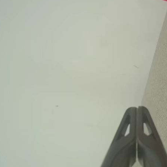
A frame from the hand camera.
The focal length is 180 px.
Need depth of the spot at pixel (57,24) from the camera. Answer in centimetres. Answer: approximately 57.8cm
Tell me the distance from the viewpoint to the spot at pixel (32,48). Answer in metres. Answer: approximately 0.613m
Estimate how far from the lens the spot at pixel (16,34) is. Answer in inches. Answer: approximately 23.7in
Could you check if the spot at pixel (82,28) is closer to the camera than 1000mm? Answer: yes
